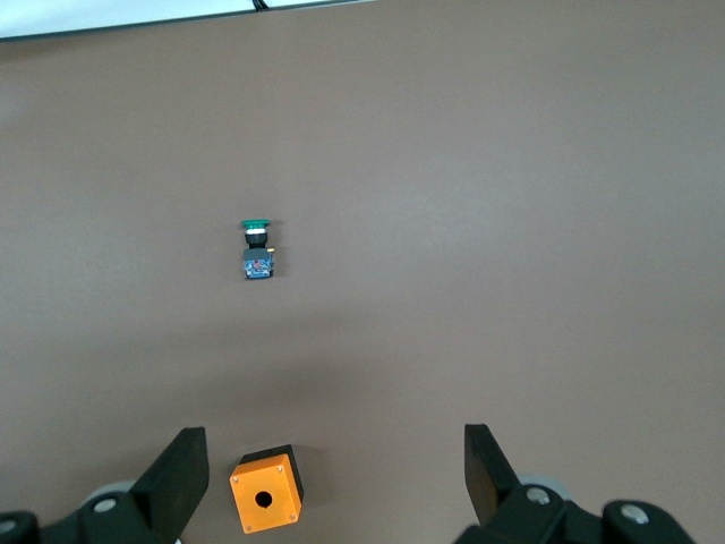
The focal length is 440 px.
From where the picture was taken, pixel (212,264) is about 610 mm away.
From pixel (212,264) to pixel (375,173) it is 259 mm.
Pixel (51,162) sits 606 mm from the camera.
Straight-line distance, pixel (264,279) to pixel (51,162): 339 mm.
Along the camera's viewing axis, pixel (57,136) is 604 mm out.
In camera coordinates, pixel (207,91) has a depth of 600 mm.
